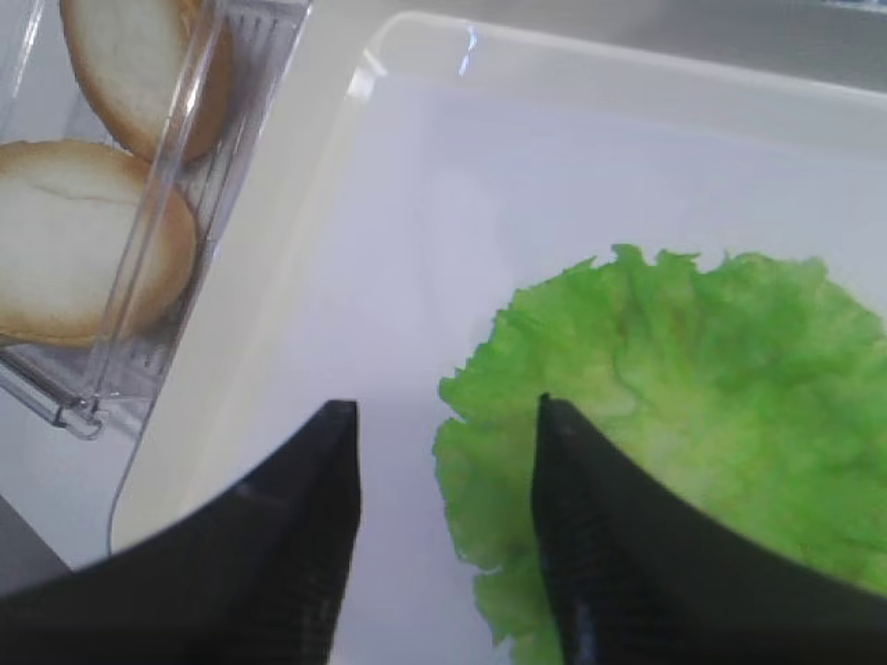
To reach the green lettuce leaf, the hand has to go right.
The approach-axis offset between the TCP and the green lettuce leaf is 0.04 metres.
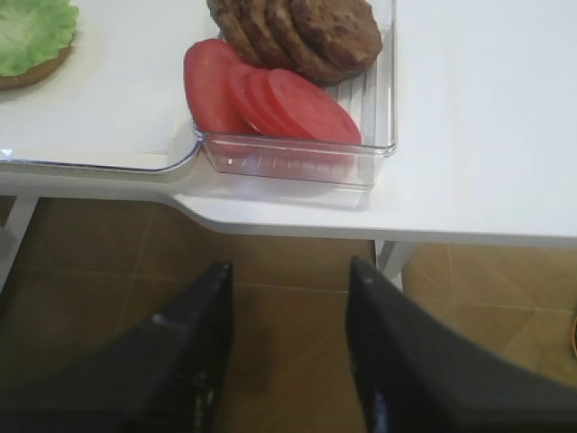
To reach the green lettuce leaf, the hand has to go left.
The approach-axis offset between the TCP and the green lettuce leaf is 0.31 metres.
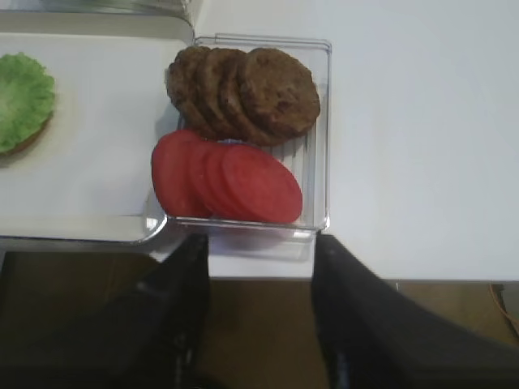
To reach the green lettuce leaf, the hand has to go left.
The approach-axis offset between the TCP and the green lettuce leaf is 0.29 metres.
